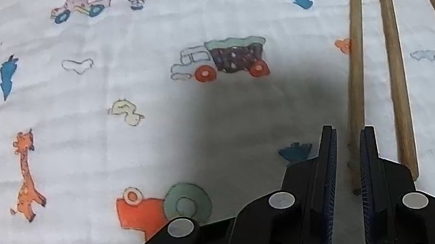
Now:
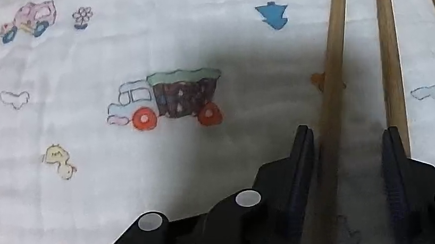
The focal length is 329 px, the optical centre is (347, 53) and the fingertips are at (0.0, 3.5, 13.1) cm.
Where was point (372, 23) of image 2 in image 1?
[377, 5]
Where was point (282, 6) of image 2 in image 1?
out of view
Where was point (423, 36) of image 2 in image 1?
[418, 15]
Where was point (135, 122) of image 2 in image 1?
[198, 76]
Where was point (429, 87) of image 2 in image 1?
[424, 51]
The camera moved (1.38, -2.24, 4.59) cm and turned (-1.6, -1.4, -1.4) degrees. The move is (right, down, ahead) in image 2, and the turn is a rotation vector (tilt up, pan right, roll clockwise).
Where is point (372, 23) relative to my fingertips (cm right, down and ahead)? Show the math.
Same point in image 1: (377, 5)
Lens distortion: small
Corrected for the turn = (377, 5) rotated by (1.6, 1.4, 1.4) degrees = (387, -4)
Parallax in y = -4 − 23 = -27 px
Pixels from centre = -4 − 53 = -57 px
Depth = (focal length × move down − pixels from centre × move ahead) / parallax = (329 × (-2.24) − (-57) × 4.59) / (-27) = (-736.96 − (-261.63)) / (-27) = -475.33 / (-27) = 17.6 cm
Right of the camera = (x − centre x) × depth / focal length = (372 − 347) × 17.6 / 329 = 1.3 cm
Down from the camera = (y − centre y) × depth / focal length = (23 − 53) × 17.6 / 329 = -1.6 cm
From the fingertips = (right, down, depth) − fingertips = (1.3, -1.6, 17.6) − (0.0, 3.5, 13.1) = (1.3, -5.1, 4.5) cm
Would closing now pinch that exact spot? no
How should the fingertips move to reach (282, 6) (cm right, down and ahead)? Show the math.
Same point in image 1: out of view, so can't triangulate
Depth ≈ 16.7 cm
Right of the camera ≈ -3.4 cm
Down from the camera ≈ -2.5 cm
From the fingertips = (right, down, depth) − fingertips = (-3.4, -2.5, 16.7) − (0.0, 3.5, 13.1) = (-3.4, -6.0, 3.6) cm
Would closing now pinch that exact spot? no
